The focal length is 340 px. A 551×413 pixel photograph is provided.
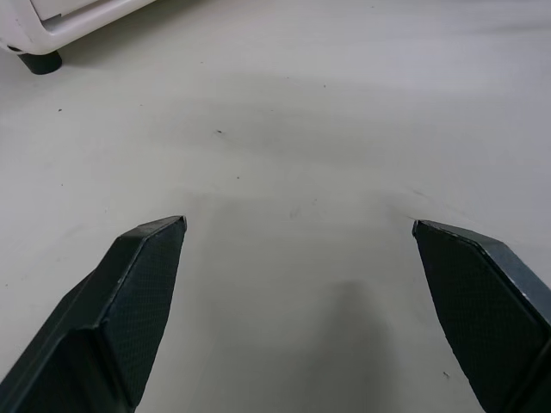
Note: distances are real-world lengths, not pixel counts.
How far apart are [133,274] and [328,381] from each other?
0.211 ft

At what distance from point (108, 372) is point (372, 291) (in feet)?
0.267

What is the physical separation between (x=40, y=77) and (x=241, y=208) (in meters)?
0.165

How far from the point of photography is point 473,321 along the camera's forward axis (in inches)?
2.79

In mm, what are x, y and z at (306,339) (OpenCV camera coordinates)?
(10, 41, 104)

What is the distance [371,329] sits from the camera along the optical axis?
0.346 feet

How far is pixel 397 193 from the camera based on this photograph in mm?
139

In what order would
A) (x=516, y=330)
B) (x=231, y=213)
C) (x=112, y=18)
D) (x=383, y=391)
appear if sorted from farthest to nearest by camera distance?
(x=112, y=18)
(x=231, y=213)
(x=383, y=391)
(x=516, y=330)

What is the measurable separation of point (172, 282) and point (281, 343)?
39mm

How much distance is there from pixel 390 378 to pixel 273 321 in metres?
0.037

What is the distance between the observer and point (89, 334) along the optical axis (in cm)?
5.6

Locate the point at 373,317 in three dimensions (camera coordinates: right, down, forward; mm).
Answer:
(31, 35, 107)

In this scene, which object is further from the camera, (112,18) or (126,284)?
(112,18)

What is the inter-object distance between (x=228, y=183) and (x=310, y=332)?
0.229 feet

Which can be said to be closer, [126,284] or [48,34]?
[126,284]

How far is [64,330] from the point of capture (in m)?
0.055

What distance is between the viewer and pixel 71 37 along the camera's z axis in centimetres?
17.9

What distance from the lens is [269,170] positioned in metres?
0.149

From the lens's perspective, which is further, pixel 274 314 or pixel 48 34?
pixel 48 34

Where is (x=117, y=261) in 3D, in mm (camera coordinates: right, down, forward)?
(-32, 11, 68)

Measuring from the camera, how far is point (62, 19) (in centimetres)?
17.4

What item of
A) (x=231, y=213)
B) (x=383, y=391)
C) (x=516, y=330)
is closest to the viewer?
(x=516, y=330)

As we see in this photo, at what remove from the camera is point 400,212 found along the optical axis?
0.133 meters
